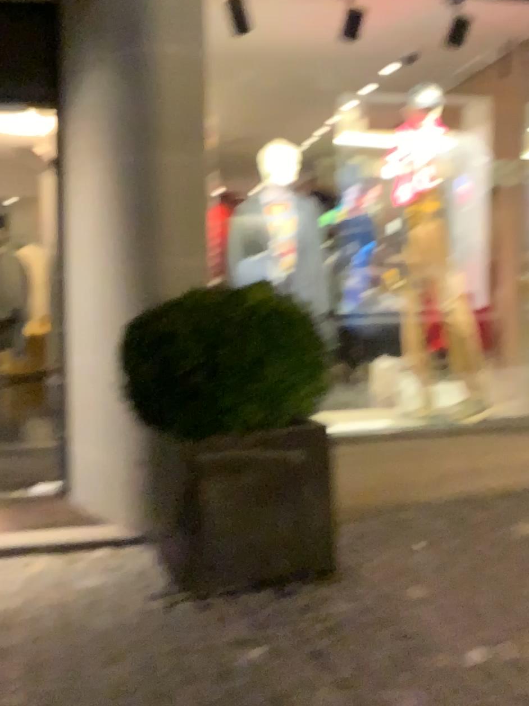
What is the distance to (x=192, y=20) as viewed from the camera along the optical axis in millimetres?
3821

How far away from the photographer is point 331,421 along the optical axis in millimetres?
4656

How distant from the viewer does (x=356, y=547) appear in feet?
12.4

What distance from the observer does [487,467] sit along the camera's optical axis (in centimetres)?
452

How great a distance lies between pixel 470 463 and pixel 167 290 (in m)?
1.75

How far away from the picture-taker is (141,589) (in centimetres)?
343

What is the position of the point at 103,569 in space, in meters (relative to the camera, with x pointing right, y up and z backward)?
(-0.65, -0.87, -3.67)

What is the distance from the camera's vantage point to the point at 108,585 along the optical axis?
11.4 ft

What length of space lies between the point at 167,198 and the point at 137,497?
4.46 feet

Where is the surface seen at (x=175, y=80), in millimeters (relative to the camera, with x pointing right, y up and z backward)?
(-385, 1180, -3830)

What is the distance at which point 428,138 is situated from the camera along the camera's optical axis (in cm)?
465

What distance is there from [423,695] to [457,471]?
1987 millimetres

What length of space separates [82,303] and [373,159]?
5.40 ft

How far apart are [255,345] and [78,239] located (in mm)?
1677

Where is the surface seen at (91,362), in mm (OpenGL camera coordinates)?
(-867, -46, -4497)

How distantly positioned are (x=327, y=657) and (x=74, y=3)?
3318mm

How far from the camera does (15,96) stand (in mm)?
4650

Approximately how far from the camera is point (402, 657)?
111 inches
